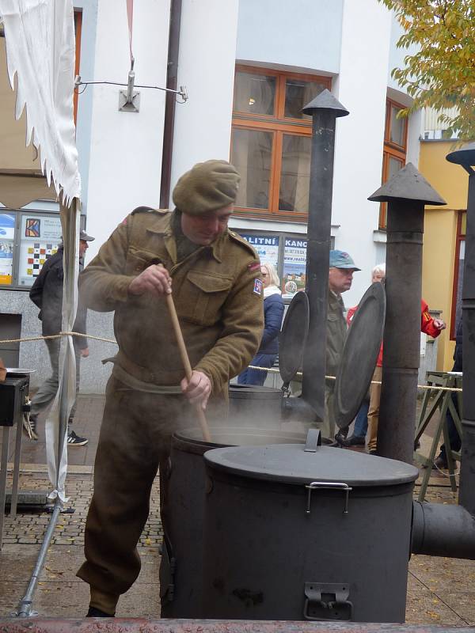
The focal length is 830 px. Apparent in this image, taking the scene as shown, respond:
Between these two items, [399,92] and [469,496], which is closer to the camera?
[469,496]

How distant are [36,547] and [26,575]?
0.47 metres

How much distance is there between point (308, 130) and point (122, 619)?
11197 mm

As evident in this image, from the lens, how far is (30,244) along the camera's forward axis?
11.0 meters

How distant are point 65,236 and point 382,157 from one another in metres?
7.97

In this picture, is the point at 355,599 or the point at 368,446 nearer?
the point at 355,599

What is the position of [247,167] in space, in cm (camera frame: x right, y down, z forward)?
(14, -218, 1212)

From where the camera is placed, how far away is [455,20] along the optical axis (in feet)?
28.0

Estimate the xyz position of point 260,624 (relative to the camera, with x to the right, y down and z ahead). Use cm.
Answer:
(5, 63, 170)

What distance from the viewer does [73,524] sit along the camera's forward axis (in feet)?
16.4

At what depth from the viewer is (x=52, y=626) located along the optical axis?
164 cm

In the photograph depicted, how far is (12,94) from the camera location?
4.92 meters

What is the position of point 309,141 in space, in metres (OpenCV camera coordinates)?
(1.07, -2.61, 12.35)

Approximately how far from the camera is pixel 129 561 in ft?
11.1

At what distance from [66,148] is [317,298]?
187 centimetres

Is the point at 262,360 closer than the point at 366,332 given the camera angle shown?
No

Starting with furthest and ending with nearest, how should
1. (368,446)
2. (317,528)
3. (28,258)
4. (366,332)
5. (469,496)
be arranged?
1. (28,258)
2. (368,446)
3. (366,332)
4. (469,496)
5. (317,528)

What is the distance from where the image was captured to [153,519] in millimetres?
5289

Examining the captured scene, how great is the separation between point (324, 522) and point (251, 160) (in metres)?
10.2

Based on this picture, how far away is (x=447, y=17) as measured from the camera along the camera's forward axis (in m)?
8.59

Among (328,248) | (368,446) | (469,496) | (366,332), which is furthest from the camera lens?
(368,446)

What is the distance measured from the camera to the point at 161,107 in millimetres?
10914

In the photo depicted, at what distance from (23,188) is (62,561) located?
3092 mm
